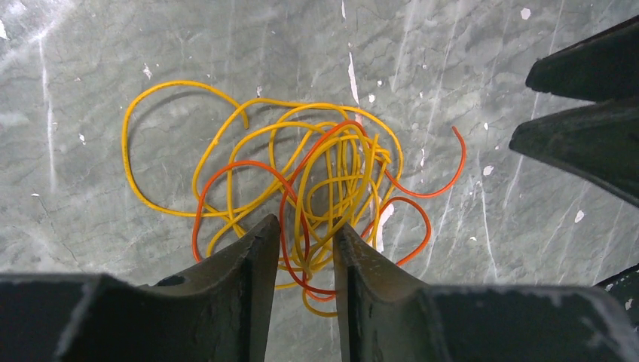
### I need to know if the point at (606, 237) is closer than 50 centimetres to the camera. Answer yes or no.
Yes.

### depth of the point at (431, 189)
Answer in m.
0.197 metres.

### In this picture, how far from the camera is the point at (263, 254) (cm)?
10.5 centimetres.

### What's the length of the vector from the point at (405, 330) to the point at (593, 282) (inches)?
13.0 inches.

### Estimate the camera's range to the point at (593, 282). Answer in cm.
27.5 centimetres.

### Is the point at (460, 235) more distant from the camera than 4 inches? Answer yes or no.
Yes.

